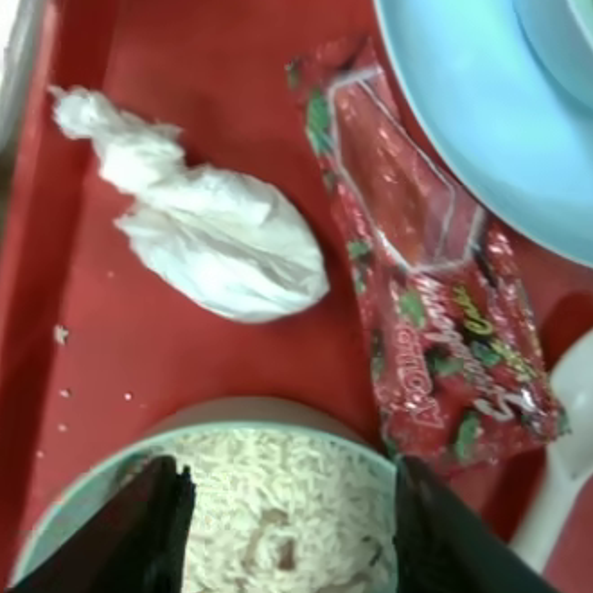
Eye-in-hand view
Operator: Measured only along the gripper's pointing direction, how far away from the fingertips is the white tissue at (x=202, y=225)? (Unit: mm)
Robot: Roughly 73 mm
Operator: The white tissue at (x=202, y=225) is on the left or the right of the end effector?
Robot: Left
